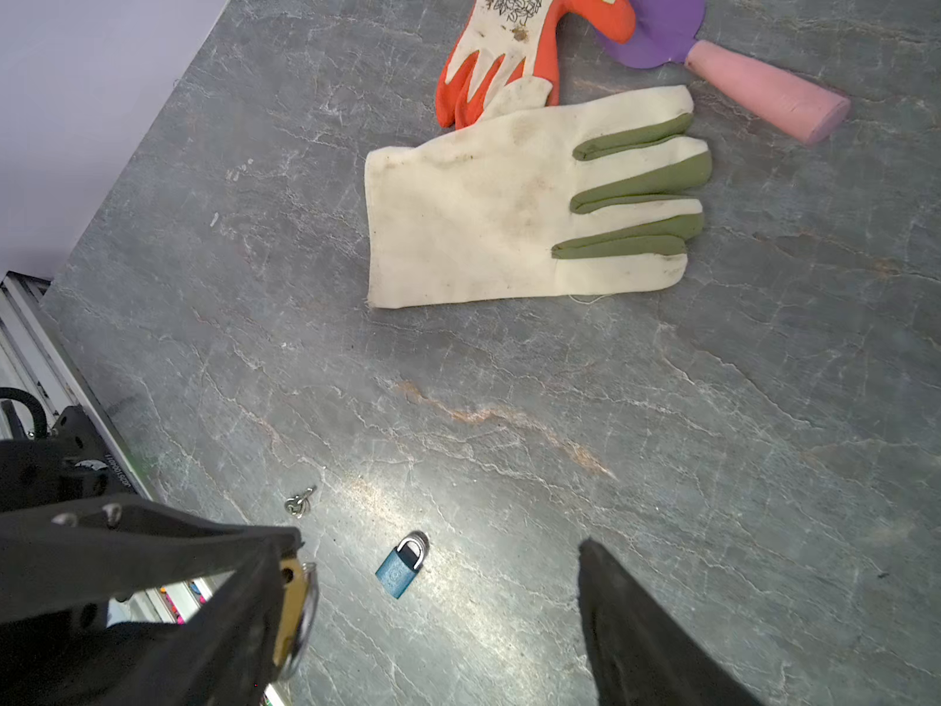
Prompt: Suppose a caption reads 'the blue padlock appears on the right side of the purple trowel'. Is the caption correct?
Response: no

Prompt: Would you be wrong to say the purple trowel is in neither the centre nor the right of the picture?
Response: yes

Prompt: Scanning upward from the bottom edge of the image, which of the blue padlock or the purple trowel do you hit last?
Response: the purple trowel

